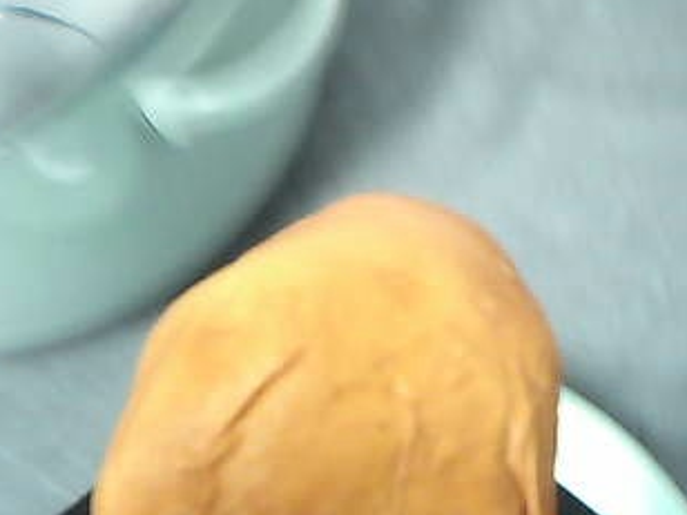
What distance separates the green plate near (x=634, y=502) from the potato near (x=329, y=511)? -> 23.9 cm
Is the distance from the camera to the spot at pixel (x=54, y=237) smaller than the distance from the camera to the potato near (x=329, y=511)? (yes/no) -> no
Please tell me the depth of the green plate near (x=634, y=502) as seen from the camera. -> 30.8 cm
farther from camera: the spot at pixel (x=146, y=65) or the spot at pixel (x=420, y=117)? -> the spot at pixel (x=420, y=117)
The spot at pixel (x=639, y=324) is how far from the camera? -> 34.8 cm
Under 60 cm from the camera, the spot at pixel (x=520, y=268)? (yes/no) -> yes
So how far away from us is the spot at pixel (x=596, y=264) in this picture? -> 35.8 cm
